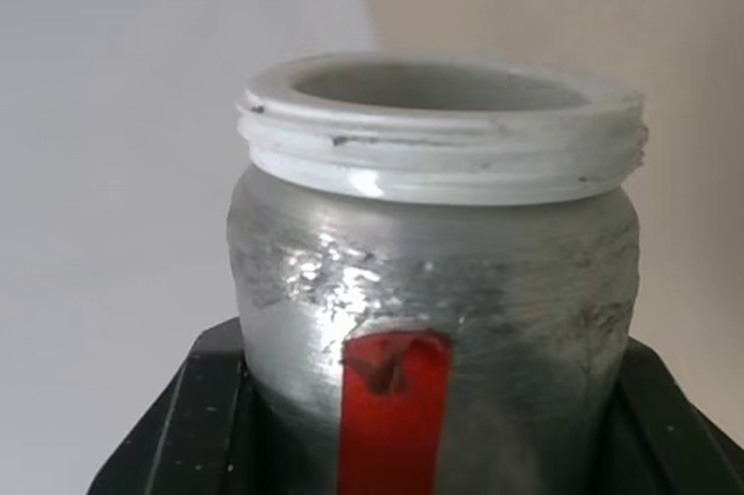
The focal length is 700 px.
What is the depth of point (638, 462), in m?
0.067
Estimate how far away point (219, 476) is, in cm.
6.2
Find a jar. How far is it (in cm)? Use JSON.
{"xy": [435, 378], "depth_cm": 6.1}
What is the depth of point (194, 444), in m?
0.066
